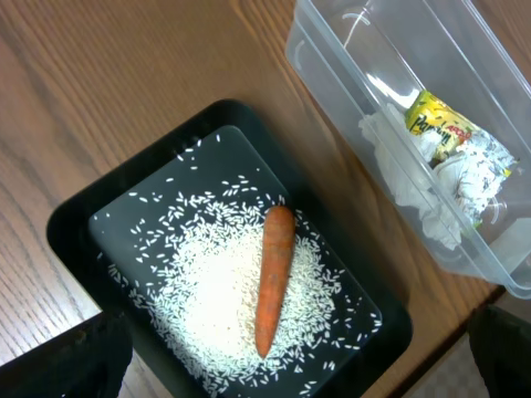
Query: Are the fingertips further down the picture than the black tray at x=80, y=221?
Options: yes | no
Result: yes
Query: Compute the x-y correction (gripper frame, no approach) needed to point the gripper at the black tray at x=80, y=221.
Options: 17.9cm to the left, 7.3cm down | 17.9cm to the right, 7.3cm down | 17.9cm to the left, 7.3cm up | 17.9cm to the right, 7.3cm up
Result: 17.9cm to the left, 7.3cm down
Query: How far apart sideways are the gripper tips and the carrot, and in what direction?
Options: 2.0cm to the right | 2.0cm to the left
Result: 2.0cm to the left
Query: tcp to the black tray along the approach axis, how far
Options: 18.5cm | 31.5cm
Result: 18.5cm
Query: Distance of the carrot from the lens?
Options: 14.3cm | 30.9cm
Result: 30.9cm
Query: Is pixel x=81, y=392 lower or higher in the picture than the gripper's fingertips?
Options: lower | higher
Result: lower
